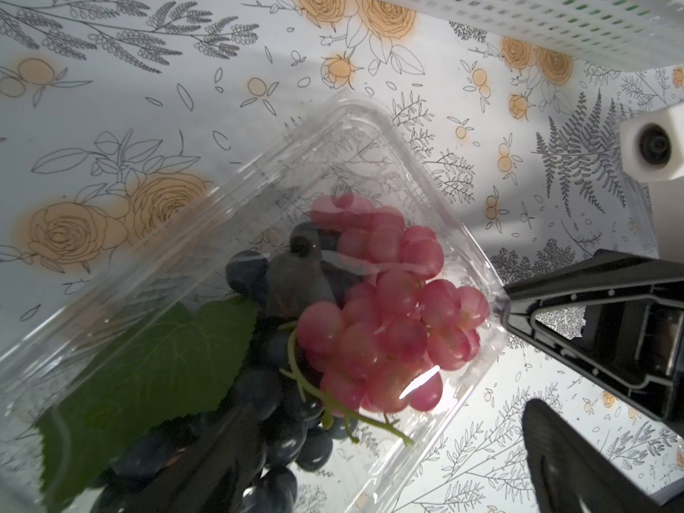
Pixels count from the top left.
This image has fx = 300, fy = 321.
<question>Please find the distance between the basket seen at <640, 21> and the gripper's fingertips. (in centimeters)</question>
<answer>24.1 centimeters</answer>
